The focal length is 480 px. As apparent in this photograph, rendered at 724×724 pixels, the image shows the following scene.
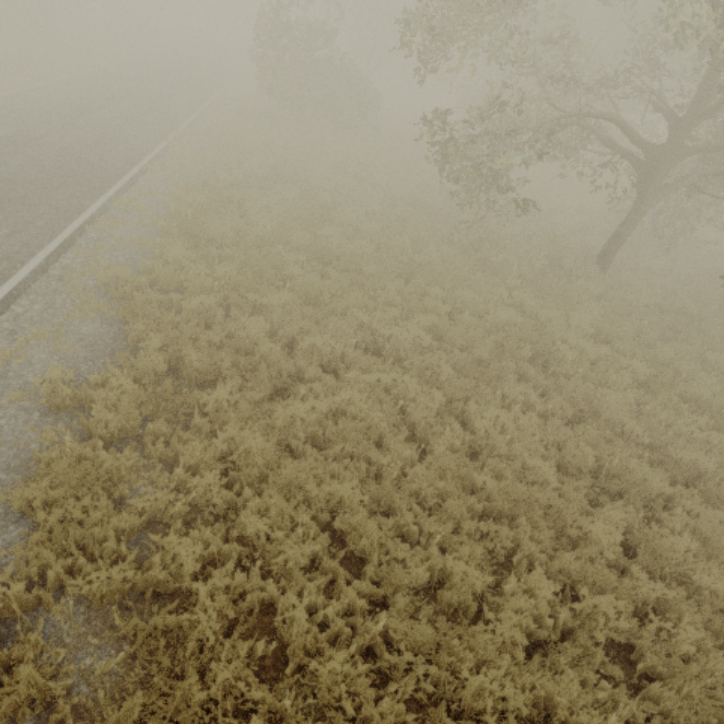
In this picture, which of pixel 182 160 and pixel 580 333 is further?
pixel 182 160

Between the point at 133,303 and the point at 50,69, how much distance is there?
2594cm

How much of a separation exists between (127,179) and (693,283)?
18.4 meters

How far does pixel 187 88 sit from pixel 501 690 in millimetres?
31313

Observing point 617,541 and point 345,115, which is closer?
point 617,541

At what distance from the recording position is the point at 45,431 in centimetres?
615

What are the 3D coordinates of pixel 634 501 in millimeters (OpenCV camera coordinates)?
(4090, 2114, 7729)

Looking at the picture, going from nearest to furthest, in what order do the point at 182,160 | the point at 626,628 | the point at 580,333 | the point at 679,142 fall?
1. the point at 626,628
2. the point at 580,333
3. the point at 679,142
4. the point at 182,160

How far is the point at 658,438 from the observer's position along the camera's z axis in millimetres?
8666

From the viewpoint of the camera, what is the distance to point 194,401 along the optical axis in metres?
6.84

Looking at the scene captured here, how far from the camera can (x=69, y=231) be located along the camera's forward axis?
34.2 ft

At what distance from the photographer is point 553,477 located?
24.6 feet

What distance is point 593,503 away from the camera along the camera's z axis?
306 inches

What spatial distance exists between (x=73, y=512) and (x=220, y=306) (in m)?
5.52

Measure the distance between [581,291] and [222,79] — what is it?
30187 mm

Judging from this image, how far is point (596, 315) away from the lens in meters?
12.2

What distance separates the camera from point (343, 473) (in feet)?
21.7

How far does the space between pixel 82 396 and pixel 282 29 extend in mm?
21923

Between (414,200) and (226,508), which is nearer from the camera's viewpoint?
(226,508)

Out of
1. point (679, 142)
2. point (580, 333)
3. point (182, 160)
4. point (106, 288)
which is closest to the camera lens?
point (106, 288)

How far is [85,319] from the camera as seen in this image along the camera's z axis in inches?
324

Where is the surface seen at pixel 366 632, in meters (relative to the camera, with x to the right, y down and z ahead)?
(0.03, 2.85, 5.15)

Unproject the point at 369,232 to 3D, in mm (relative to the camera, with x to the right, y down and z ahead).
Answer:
(162, -3628, 13462)
